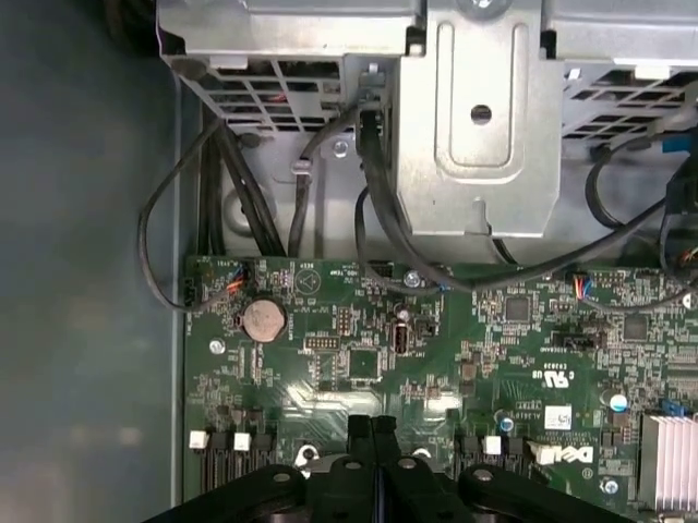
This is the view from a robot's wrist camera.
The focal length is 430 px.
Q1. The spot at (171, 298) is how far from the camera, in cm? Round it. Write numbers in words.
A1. twenty centimetres

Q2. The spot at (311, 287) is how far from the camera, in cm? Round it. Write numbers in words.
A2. twenty-one centimetres

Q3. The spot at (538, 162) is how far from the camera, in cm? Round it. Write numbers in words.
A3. thirteen centimetres

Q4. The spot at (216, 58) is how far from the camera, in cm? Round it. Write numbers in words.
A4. thirteen centimetres

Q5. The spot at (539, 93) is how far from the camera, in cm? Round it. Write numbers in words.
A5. thirteen centimetres

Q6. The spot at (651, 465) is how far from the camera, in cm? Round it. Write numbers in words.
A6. twenty centimetres

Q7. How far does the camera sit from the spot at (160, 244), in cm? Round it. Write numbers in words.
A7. nineteen centimetres

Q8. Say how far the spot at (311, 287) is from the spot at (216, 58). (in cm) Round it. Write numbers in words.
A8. eleven centimetres

